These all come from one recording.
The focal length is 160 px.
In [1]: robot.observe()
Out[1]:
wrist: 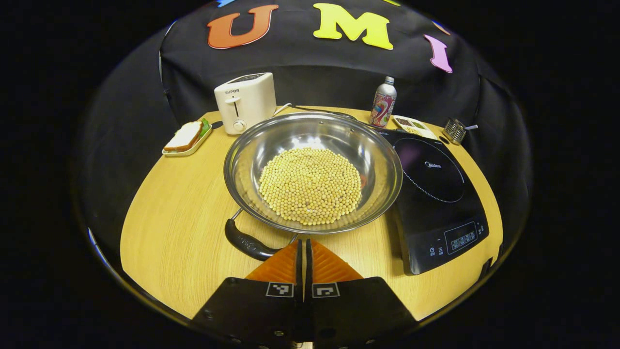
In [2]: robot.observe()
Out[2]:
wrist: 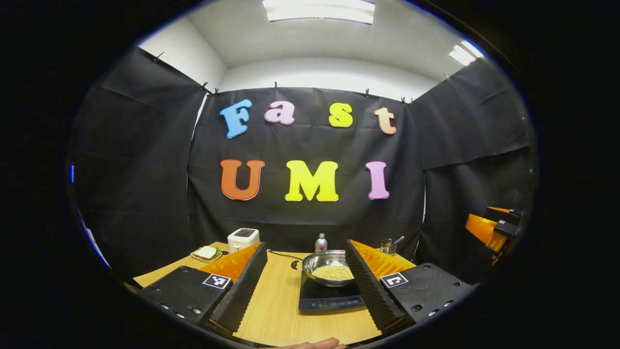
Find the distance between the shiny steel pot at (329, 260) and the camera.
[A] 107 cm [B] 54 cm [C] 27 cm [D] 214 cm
B

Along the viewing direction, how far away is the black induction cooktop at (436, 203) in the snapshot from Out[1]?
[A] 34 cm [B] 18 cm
B

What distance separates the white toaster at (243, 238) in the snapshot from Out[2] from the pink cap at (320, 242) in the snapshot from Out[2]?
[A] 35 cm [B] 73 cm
A

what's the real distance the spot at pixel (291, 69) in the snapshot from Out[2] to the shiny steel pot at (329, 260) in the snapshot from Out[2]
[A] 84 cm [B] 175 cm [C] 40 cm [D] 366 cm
B

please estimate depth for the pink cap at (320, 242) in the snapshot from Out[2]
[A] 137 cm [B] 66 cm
B

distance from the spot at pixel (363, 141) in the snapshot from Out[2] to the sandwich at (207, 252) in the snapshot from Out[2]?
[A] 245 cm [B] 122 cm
B

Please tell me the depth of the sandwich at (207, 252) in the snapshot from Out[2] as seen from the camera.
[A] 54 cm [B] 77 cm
A

